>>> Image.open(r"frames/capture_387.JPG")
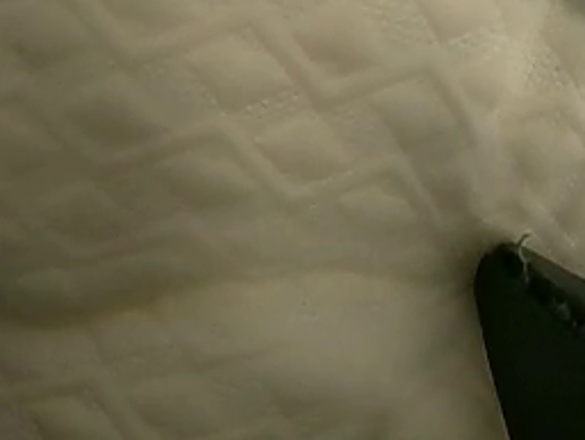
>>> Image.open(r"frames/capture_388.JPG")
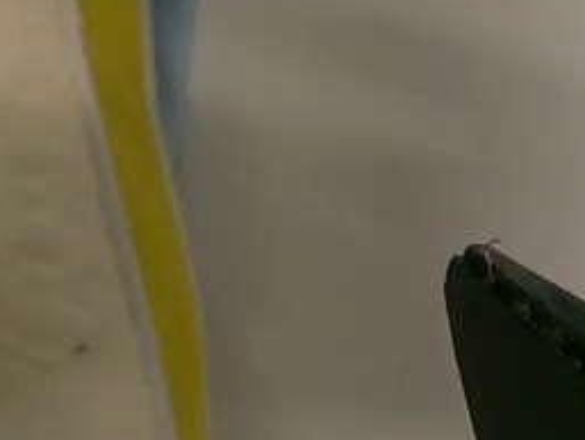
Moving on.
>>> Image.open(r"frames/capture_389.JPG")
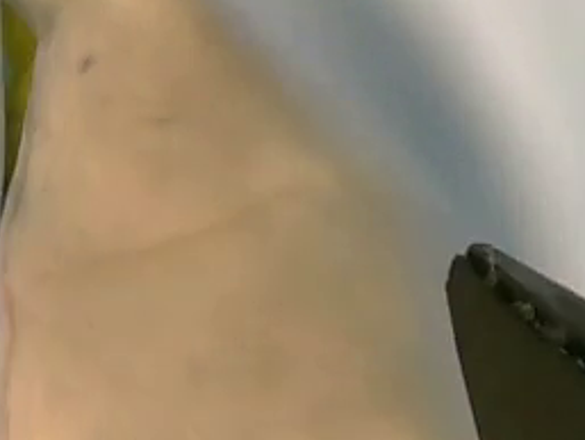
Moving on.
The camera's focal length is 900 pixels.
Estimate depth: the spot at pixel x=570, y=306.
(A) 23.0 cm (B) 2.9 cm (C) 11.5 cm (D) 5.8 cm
C
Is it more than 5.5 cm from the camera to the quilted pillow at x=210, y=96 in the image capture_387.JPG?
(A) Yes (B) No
A
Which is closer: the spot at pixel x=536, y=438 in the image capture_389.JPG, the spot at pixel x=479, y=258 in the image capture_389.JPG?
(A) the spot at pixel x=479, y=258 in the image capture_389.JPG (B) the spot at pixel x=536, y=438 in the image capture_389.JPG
B
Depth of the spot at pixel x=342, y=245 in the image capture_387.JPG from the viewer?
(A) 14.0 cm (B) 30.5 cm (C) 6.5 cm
A
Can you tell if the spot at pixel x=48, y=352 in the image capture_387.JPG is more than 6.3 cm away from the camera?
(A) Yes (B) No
A
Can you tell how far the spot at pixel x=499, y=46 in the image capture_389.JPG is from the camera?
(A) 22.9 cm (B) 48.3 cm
A
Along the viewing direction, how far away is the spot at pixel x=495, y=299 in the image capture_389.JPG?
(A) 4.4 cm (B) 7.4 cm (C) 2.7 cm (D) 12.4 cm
D
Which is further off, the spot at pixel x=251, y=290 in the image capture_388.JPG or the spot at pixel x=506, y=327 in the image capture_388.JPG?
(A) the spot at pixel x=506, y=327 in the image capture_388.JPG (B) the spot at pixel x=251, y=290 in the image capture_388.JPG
B
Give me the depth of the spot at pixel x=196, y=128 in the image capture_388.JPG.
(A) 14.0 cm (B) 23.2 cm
B
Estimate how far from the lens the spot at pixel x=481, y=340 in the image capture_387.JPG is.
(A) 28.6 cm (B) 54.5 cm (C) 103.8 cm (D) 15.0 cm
D
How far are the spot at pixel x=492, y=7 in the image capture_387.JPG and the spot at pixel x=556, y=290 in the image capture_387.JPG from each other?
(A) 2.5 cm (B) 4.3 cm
B
